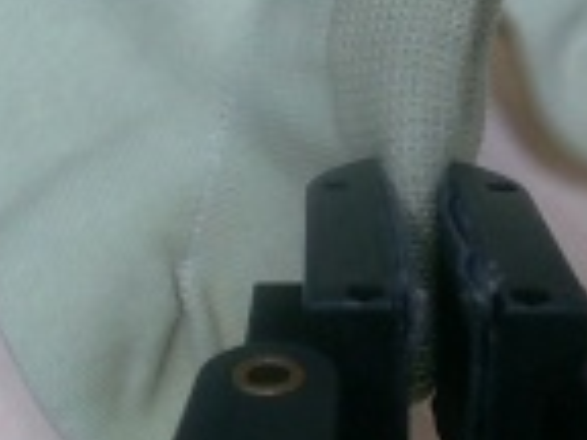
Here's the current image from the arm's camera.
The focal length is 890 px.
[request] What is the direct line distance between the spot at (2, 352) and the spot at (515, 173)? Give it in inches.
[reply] 4.5
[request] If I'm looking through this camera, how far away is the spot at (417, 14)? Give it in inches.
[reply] 3.9
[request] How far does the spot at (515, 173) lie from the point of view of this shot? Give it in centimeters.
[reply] 19.1
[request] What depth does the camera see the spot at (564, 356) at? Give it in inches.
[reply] 2.9
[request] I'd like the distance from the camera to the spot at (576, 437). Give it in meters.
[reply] 0.072
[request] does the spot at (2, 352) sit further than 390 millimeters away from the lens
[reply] Nope.
